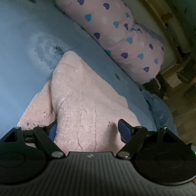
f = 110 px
Prompt: Give the depth of the blue bedsheet at pixel 0,60 relative to the camera.
[1] 127 mm
[2] 262 mm
Response: [1]

Prompt: Identify the one closer to the camera: the point at 48,105 or the point at 146,28.
[1] the point at 48,105
[2] the point at 146,28
Response: [1]

Prompt: Depth comparison between the point at 30,12 and the point at 71,178: which is farther?
[1] the point at 30,12
[2] the point at 71,178
Response: [1]

Prompt: depth from camera for the point at 68,90
[1] 98 mm
[2] 59 mm
[3] 164 mm
[4] 275 mm
Response: [3]

